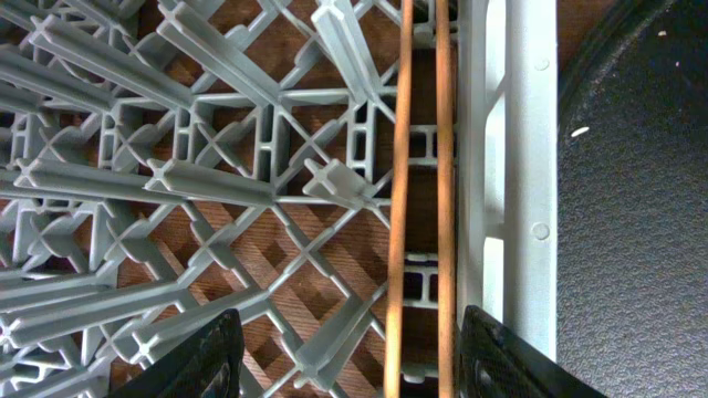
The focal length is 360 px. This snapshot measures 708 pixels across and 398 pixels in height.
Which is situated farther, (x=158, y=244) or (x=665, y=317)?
(x=158, y=244)

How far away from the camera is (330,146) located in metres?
0.182

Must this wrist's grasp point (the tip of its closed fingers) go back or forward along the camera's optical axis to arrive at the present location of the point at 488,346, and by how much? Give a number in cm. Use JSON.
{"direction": "back", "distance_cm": 1.8}

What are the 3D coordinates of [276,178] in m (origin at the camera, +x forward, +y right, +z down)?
(0.184, -0.040, -0.011)

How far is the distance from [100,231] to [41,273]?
0.146 feet

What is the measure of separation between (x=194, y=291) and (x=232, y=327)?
0.417 ft

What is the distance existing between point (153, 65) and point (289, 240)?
0.422ft

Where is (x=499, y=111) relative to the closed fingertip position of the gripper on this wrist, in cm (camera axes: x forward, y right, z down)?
(0.9, 4.3, -6.0)

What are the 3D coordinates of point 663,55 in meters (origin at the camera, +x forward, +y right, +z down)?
(0.162, 0.140, -0.065)

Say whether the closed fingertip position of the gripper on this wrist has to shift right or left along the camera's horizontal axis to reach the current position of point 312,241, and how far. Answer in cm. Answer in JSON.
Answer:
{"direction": "left", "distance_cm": 2.1}

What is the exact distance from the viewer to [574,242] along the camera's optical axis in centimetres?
16.4

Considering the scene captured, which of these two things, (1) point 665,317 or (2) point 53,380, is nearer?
(1) point 665,317

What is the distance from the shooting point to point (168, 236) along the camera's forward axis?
0.204 metres

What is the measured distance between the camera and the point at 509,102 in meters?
0.086

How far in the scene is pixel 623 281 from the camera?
0.159m

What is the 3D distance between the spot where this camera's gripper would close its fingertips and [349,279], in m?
0.086

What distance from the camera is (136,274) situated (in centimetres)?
20.5

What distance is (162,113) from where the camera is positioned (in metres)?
0.209

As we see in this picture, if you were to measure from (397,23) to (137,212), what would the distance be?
179 millimetres

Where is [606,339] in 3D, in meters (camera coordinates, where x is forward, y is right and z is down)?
(0.159, 0.112, 0.063)

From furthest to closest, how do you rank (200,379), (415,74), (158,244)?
(158,244)
(415,74)
(200,379)

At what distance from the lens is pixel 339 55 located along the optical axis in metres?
0.130

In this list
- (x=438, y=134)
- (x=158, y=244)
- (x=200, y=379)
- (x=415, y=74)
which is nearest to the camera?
(x=200, y=379)

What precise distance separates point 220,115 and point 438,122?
12.2 cm

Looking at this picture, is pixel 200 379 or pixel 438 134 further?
pixel 438 134

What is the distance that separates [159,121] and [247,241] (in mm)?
84

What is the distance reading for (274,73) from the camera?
7.68 inches
